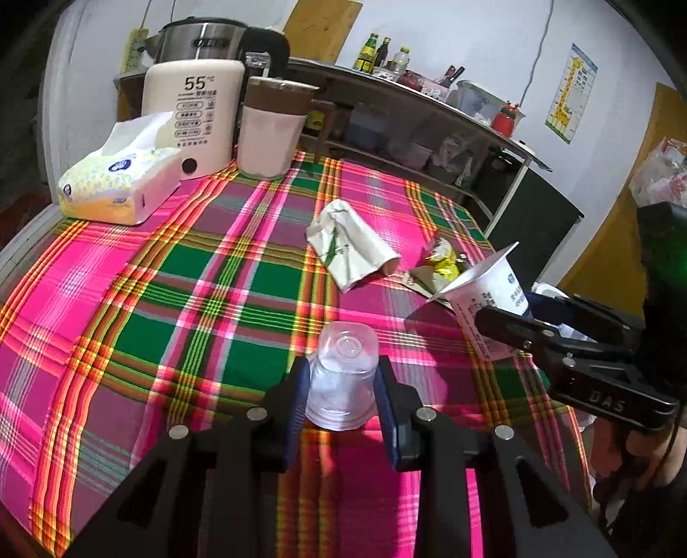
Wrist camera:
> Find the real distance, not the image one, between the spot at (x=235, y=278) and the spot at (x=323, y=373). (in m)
0.117 meters
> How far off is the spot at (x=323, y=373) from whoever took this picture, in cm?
10.3 centimeters
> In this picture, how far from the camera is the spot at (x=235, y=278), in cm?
18.5 centimeters
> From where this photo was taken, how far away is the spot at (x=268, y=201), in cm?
27.2 centimeters
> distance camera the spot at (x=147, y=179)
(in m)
0.178 meters
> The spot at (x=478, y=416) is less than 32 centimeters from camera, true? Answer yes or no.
yes
